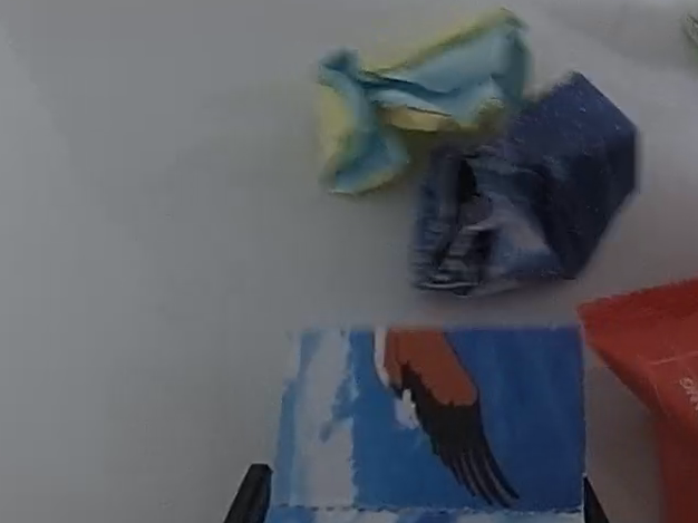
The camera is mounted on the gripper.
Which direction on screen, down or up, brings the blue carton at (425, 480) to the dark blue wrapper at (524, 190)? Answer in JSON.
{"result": "up"}
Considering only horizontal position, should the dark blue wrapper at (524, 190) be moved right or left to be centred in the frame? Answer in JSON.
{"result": "left"}
